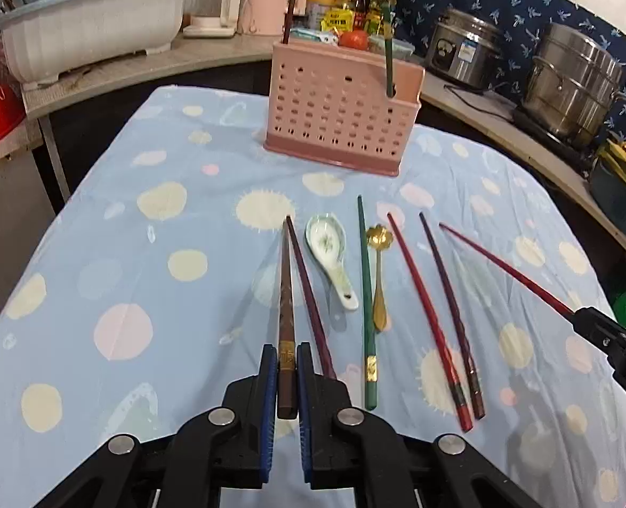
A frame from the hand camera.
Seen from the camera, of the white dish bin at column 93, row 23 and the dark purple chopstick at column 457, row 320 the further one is the white dish bin.
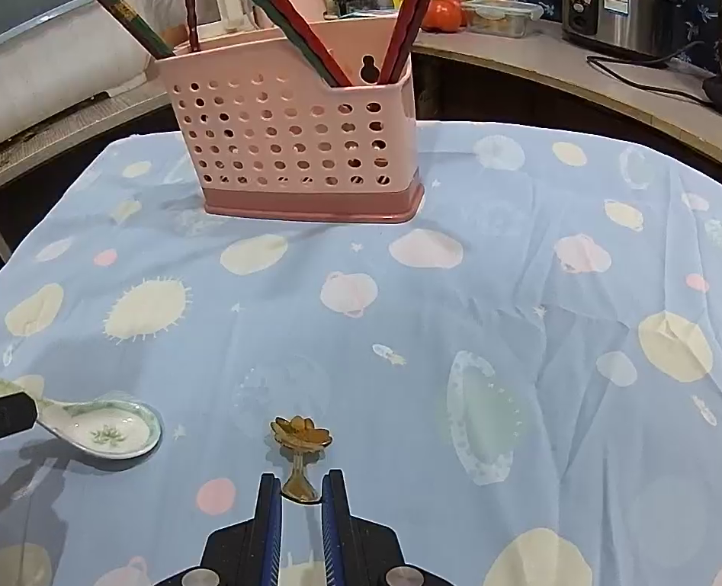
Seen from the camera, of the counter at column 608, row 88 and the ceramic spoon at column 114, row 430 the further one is the counter.
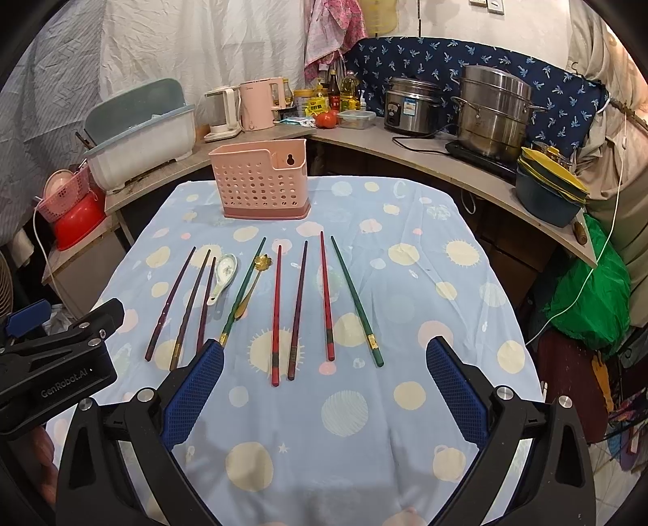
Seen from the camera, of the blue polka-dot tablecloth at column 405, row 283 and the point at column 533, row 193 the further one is the point at column 533, row 193.
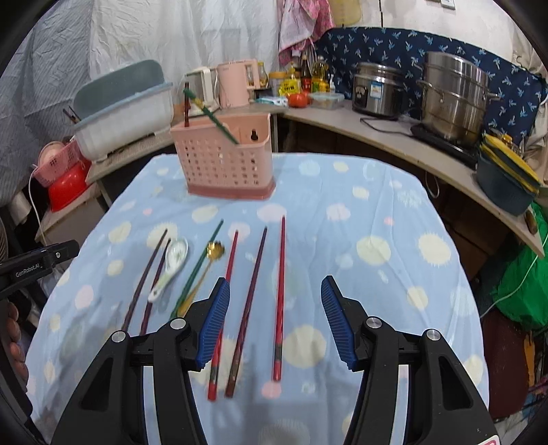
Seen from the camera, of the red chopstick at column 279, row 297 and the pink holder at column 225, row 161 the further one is the pink holder.
